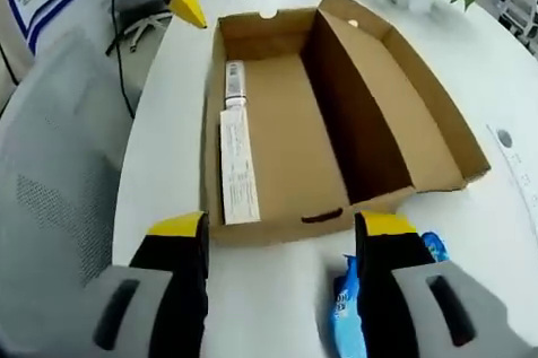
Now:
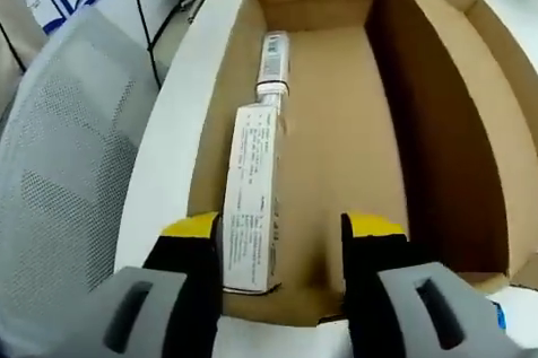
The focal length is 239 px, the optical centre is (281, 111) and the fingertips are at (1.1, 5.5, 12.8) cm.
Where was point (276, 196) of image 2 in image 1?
[253, 164]
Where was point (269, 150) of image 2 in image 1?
[245, 137]
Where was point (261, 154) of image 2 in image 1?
[241, 138]
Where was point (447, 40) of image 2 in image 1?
[359, 65]
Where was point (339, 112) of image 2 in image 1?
[285, 117]
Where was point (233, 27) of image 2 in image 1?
[212, 54]
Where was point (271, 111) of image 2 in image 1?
[242, 113]
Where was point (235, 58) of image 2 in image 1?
[215, 79]
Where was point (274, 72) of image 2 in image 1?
[236, 90]
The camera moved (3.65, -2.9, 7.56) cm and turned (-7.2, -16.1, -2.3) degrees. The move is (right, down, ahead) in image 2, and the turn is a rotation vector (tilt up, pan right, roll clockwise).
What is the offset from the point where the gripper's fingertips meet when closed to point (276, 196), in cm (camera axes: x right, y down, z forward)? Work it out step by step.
Match in image 1: (253, 164)
Lens distortion: small
Without the rotation = (253, 164) rotated by (7.2, 16.1, 2.3) degrees = (319, 133)
Parallax in y = 133 − 196 = -63 px
Pixels from centre = 133 − 111 = 22 px
Depth = (focal length × move down − pixels from centre × move ahead) / parallax = (239 × (-2.9) − 22 × 7.56) / (-63) = (-693.1 − 166.32) / (-63) = -859.42 / (-63) = 13.6 cm
Right of the camera ≈ -0.3 cm
Down from the camera ≈ 5.1 cm
From the fingertips = (right, down, depth) − fingertips = (-0.3, 5.1, 13.6) − (1.1, 5.5, 12.8) = (-1.4, -0.4, 0.8) cm
Would closing now pinch that exact spot? maybe
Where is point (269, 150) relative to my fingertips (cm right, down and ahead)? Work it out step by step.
Match in image 1: (245, 137)
Lens distortion: small
Without the rotation = (245, 137) rotated by (7.2, 16.1, 2.3) degrees = (312, 107)
Parallax in x = 312 − 269 = 43 px
Pixels from centre = 312 − 281 = 31 px
Depth = (focal length × move right − pixels from centre × move ahead) / parallax = (239 × 3.65 − 31 × 7.56) / 43 = (872.35 − 234.36) / 43 = 637.99 / 43 = 14.8 cm
Right of the camera = (x − centre x) × depth / focal length = (269 − 281) × 14.8 / 239 = -0.7 cm
Down from the camera = (y − centre y) × depth / focal length = (150 − 111) × 14.8 / 239 = 2.4 cm
From the fingertips = (right, down, depth) − fingertips = (-0.7, 2.4, 14.8) − (1.1, 5.5, 12.8) = (-1.8, -3.1, 2.0) cm
Would closing now pinch that exact spot? no
